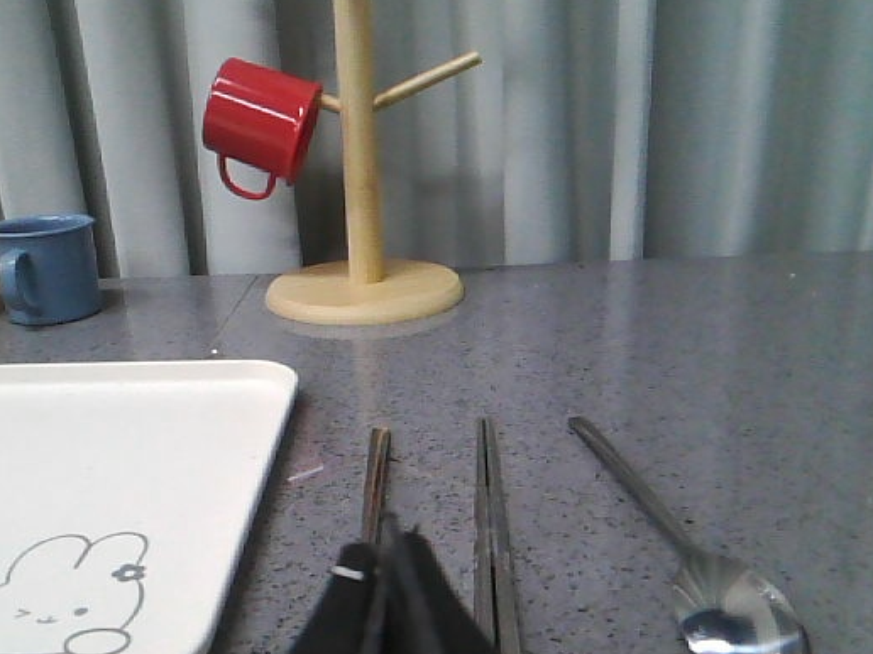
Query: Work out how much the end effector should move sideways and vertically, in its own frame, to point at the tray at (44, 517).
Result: left: 5.4 in and down: 4.0 in
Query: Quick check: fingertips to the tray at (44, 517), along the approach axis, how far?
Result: roughly 7.8 in
